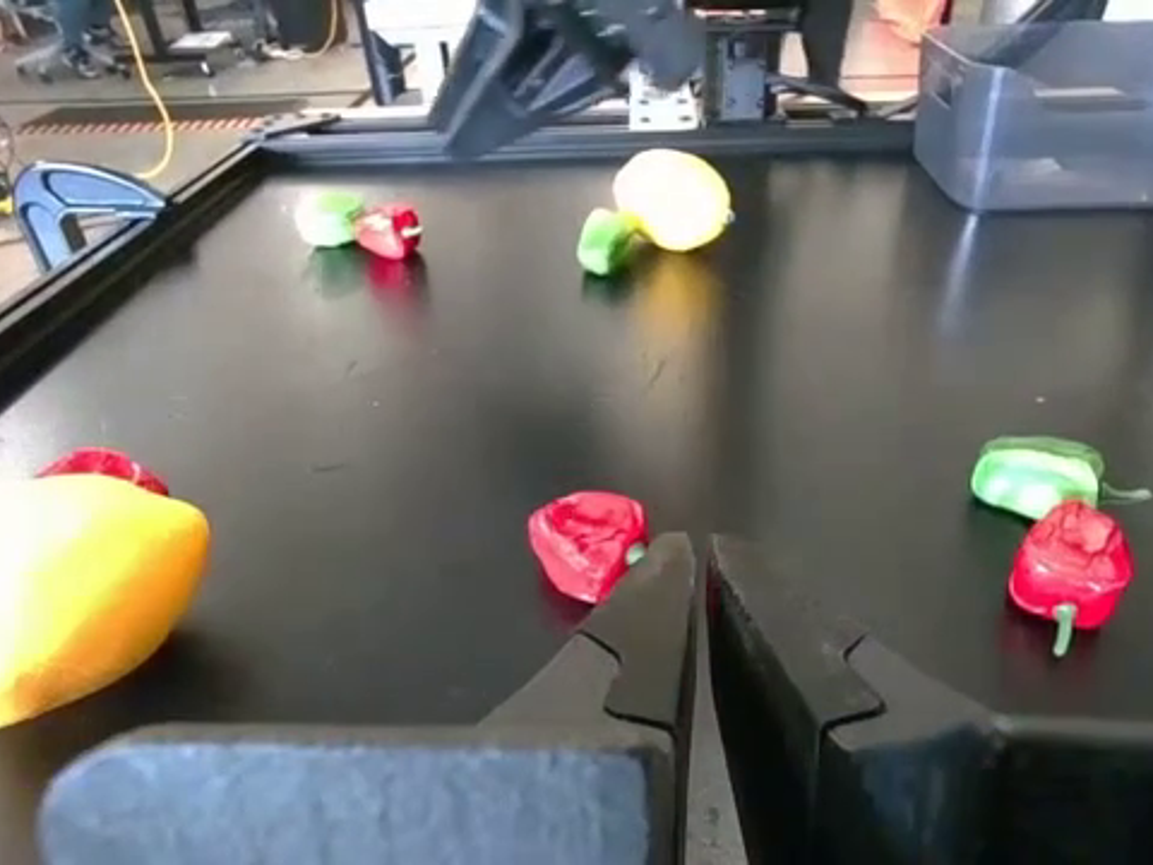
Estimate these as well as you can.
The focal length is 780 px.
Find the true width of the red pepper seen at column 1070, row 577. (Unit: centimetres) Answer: ~3.3 cm
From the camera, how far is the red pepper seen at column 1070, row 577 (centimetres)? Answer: ~20.6 cm
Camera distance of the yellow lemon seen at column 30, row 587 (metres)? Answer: ~0.181 m
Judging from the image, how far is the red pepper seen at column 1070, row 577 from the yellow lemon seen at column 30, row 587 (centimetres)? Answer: ~25.9 cm
